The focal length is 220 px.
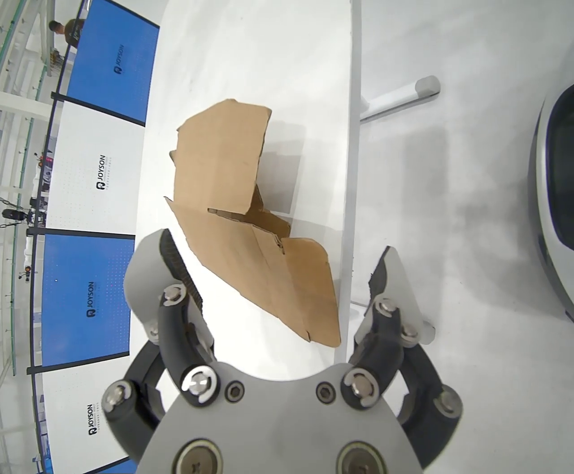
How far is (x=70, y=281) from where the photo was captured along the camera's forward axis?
2175 mm

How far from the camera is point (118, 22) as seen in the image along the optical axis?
2336mm

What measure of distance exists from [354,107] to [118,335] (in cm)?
327.3

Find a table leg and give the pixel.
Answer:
(404, 93)

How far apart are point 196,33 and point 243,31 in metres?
0.193

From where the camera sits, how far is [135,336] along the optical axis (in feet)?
1.634

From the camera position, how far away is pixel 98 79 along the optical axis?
228.8 cm

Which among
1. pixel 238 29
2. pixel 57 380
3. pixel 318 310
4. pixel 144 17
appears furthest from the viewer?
pixel 144 17

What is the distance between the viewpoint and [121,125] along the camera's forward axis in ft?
8.094

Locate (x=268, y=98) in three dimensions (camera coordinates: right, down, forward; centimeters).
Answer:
(-1.0, -12.9, 18.8)

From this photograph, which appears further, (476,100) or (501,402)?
(476,100)

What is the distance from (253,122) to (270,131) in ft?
0.198

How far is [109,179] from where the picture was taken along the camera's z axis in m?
2.407

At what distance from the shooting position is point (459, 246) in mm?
743

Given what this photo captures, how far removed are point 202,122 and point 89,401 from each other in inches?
137.80

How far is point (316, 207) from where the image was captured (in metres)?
0.145

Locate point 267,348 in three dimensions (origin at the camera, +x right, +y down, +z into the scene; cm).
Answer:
(-0.9, 8.3, 16.7)

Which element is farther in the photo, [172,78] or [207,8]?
[172,78]
